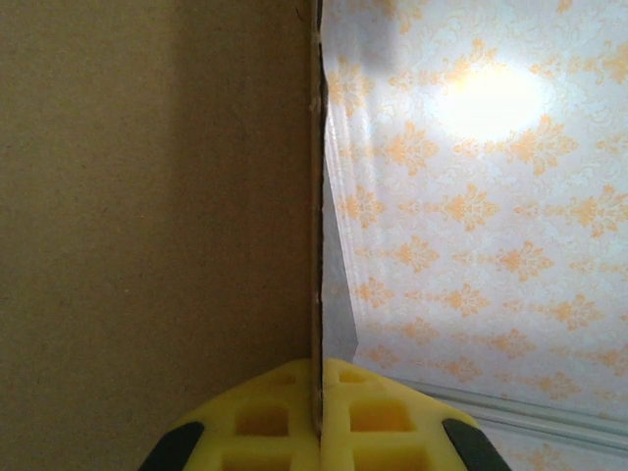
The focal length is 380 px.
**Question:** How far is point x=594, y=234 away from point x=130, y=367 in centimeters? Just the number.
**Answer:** 45.1

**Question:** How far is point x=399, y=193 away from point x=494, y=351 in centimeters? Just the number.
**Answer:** 27.9

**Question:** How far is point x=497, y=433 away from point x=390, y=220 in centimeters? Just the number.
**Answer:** 37.3

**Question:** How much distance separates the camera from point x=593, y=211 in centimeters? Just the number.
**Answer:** 38.3

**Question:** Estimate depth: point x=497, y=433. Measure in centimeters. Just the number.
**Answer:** 56.4

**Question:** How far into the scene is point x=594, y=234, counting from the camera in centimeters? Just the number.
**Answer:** 39.5

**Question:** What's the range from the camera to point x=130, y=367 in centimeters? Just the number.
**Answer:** 9.2

